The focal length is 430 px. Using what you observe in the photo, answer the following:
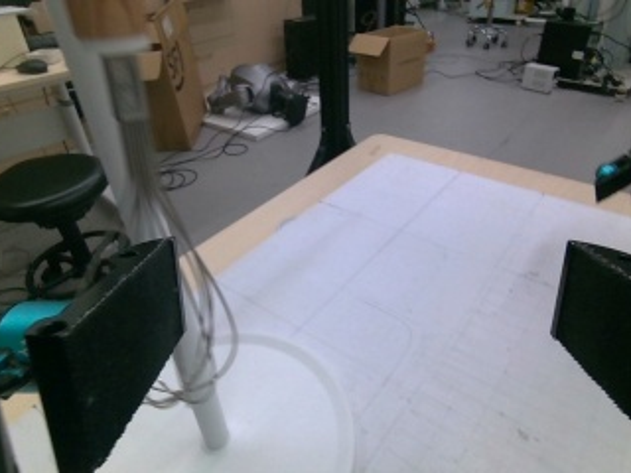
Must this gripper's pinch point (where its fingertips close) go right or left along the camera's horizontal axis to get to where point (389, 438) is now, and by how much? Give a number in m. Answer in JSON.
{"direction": "right", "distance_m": 0.045}

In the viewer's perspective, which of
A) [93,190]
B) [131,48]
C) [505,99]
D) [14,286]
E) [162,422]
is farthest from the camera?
[505,99]

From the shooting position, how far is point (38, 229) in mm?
1808

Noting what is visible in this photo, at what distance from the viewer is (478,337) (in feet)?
1.322

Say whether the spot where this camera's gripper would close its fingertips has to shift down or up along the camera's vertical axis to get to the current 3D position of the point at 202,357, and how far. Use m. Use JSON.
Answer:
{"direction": "down", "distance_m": 0.068}

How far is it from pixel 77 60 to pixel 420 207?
1.632 ft

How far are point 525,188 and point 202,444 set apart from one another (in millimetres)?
575

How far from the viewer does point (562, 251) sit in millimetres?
503

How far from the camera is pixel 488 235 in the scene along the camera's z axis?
534 mm

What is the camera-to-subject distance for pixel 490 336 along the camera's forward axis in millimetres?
404

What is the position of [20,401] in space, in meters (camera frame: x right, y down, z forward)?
(-0.253, 0.142, 0.371)

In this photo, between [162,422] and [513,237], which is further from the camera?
[513,237]

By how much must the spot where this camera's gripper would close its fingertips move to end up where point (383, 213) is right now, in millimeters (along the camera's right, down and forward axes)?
(82, -39, 475)

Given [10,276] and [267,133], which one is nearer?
[10,276]

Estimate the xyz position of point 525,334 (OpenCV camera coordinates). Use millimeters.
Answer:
(201, 93, 403)

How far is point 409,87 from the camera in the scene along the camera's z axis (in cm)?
328.6

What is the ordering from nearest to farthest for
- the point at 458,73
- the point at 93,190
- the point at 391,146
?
the point at 391,146
the point at 93,190
the point at 458,73

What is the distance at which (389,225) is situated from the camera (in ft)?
1.849

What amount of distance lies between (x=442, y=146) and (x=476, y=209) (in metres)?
1.943

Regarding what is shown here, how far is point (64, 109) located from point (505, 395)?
1.946 metres

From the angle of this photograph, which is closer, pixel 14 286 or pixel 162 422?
pixel 162 422

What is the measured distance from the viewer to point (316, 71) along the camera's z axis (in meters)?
3.499

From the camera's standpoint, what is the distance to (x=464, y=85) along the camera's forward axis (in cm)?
329.4

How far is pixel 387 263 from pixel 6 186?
1.131 m

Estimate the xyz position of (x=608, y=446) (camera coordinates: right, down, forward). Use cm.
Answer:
(21.9, 15.7, 31.2)

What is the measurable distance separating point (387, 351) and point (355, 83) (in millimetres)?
3231

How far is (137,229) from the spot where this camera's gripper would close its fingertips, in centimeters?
12.8
